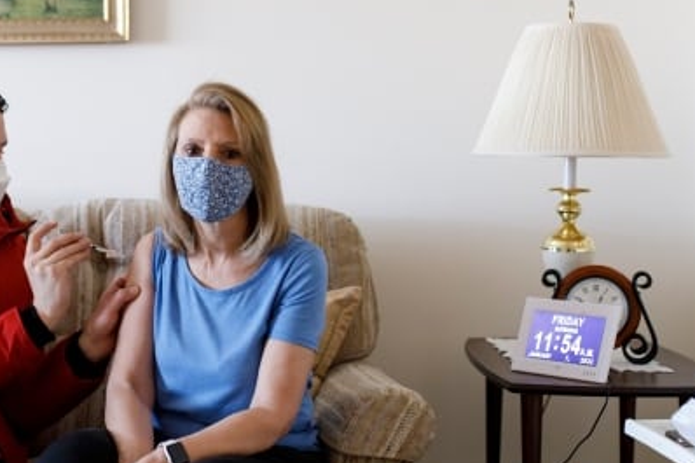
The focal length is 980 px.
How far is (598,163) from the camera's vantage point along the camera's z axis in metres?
2.50

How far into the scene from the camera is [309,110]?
7.99ft

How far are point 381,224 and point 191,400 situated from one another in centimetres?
89

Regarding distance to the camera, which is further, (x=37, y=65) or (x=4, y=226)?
(x=37, y=65)

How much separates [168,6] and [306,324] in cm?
107

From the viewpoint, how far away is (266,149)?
5.77 feet

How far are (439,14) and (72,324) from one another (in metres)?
1.16

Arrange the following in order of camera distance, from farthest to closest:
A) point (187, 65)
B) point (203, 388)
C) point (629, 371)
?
point (187, 65), point (629, 371), point (203, 388)

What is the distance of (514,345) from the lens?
2243mm

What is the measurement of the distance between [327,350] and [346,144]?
64 cm

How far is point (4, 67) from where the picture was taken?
7.82ft

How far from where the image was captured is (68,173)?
7.92ft

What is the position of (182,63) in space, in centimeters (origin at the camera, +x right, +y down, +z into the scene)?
(-41, -42, 241)

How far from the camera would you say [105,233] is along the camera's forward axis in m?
2.13

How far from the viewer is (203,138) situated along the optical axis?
1721mm

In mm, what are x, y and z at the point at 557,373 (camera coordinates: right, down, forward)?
(409, 274, 1971)

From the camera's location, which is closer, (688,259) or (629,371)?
(629,371)

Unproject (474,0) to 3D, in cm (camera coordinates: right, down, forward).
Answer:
(32, -58, 244)

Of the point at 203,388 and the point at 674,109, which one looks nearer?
the point at 203,388

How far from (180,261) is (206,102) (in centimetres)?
30

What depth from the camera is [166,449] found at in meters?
1.59

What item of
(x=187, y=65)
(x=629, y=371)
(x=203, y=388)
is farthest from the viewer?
(x=187, y=65)

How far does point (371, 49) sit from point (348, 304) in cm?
73
